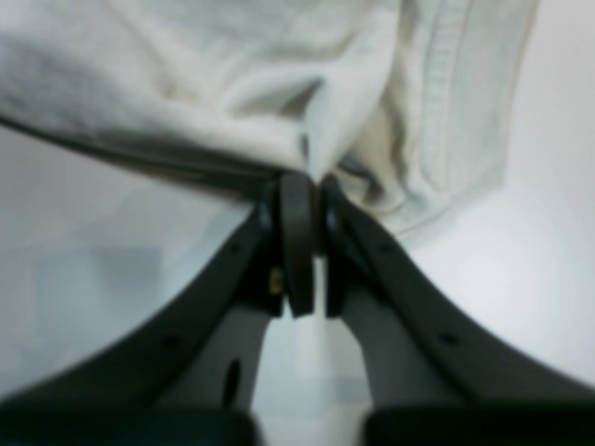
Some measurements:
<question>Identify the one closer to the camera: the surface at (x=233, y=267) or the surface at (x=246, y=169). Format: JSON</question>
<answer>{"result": "surface at (x=233, y=267)"}</answer>
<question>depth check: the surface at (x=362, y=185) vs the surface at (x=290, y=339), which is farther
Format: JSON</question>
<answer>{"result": "surface at (x=290, y=339)"}</answer>
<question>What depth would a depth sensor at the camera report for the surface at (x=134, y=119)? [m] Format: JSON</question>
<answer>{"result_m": 0.112}</answer>
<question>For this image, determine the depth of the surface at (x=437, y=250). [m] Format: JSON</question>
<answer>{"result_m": 0.128}</answer>
